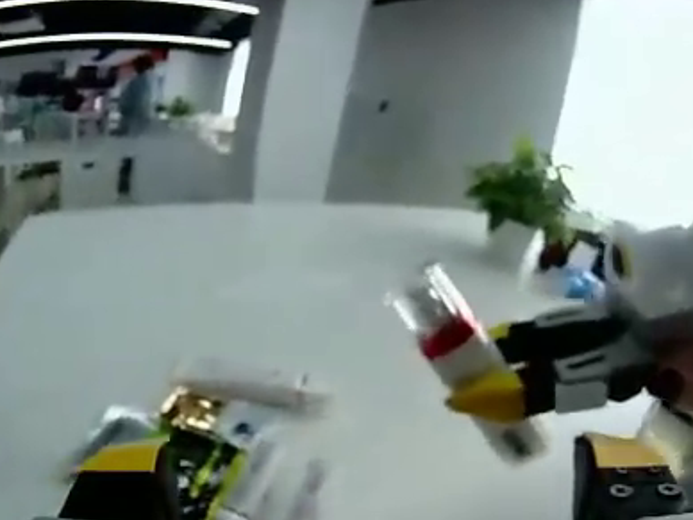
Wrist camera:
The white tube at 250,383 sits 39 cm from the camera.
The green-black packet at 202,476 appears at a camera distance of 28 cm.
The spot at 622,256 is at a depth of 18 cm.
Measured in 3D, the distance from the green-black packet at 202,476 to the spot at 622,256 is 37 cm.
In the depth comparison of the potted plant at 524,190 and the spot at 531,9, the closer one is the potted plant at 524,190.
